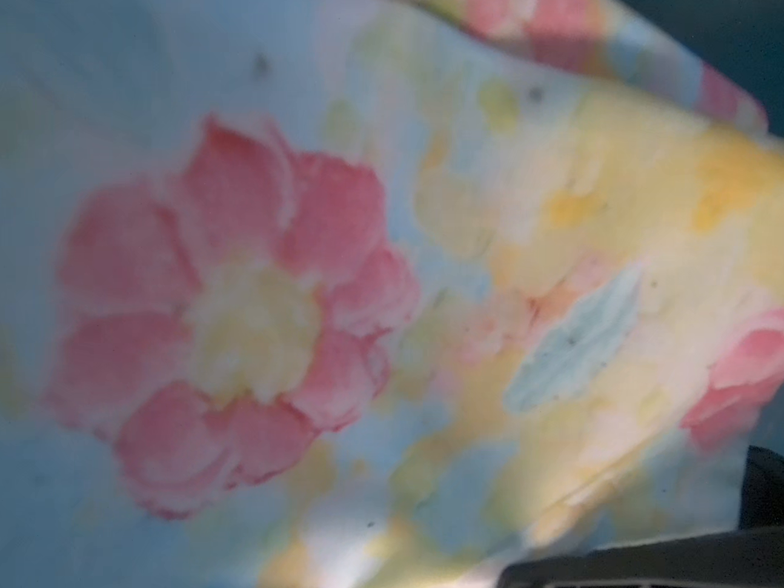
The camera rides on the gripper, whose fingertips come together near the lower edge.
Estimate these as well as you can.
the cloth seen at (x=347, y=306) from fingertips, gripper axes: left: 16mm, then up: 63mm, then forward: 4mm
